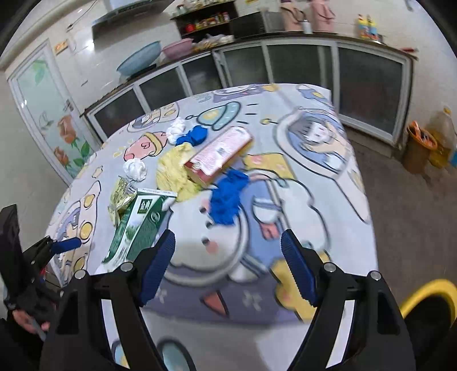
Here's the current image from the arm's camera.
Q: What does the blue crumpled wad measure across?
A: 42 millimeters, roughly.
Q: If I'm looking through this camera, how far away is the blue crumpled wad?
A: It's 224 millimeters away.
